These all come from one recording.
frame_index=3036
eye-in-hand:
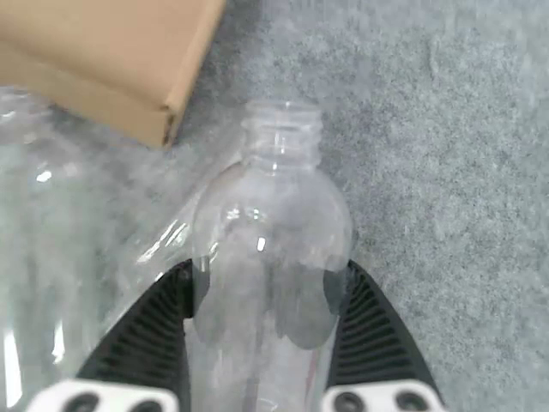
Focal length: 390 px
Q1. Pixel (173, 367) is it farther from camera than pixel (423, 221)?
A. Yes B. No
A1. B

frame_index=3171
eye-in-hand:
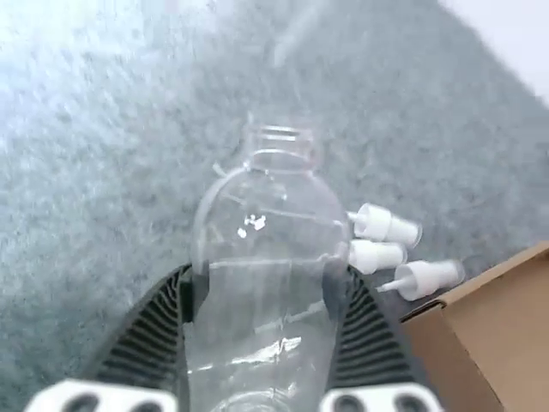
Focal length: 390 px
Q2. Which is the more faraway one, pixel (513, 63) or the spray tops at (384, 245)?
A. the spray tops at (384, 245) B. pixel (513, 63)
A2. B

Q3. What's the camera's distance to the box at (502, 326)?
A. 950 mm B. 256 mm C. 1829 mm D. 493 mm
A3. B

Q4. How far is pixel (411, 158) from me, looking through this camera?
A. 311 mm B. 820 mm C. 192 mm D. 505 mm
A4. A

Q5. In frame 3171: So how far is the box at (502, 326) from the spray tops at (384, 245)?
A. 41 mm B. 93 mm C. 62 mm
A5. B

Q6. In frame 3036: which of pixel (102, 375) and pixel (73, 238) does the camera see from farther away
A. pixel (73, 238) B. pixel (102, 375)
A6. A

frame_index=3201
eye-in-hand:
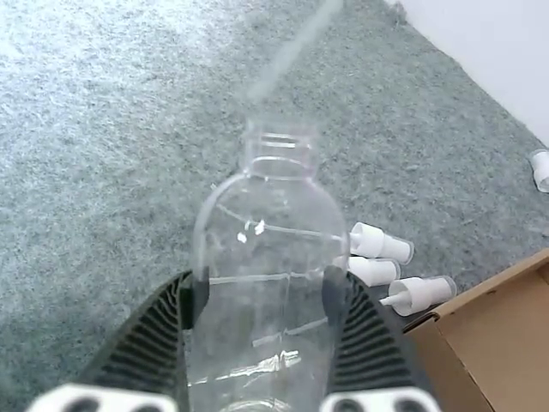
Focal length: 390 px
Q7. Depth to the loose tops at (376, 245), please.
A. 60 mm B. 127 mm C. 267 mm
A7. C

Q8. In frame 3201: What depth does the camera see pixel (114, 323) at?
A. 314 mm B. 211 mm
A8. B

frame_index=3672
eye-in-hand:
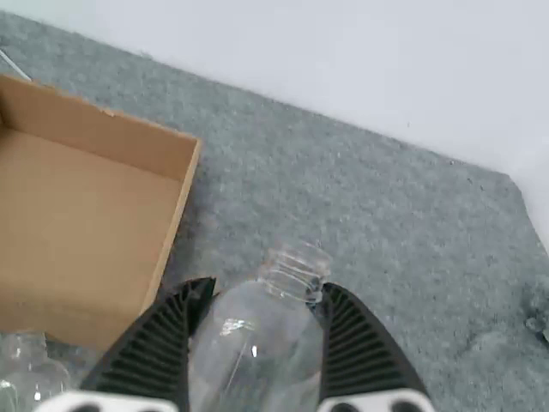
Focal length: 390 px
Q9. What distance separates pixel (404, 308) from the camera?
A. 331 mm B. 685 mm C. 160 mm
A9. A

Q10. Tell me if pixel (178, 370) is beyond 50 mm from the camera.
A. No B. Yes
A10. B

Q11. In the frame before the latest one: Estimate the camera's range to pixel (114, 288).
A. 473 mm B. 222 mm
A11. B

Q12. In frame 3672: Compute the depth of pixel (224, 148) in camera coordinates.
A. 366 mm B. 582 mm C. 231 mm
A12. A

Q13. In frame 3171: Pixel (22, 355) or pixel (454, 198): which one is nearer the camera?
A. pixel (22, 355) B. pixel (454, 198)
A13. A

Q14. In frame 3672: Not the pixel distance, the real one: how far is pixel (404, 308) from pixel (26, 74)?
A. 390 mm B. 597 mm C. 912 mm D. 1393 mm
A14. A

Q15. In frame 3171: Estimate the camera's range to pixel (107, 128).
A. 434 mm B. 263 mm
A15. B

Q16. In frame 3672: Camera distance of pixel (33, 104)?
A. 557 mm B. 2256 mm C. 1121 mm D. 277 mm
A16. D

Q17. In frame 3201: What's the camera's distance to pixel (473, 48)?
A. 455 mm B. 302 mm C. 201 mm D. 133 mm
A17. A

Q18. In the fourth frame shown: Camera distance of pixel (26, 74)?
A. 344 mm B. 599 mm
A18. A

